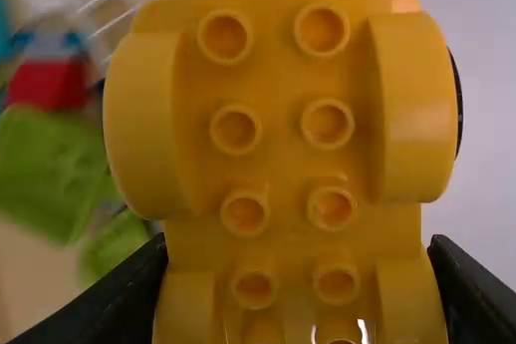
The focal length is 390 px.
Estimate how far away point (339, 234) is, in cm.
7.8
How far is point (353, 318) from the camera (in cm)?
8.3
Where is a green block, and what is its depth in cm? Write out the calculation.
Location: (46, 177)
Opposite edges: (23, 225), (75, 116)
Span in pixels = sqrt((75 - 23)**2 + (225 - 116)**2) = 121 px
Real span ~ 6.8 cm
Distance from the camera = focal length * real span / span in pixels = 390 * 6.8 / 121 = 21.9 cm
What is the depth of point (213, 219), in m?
0.078
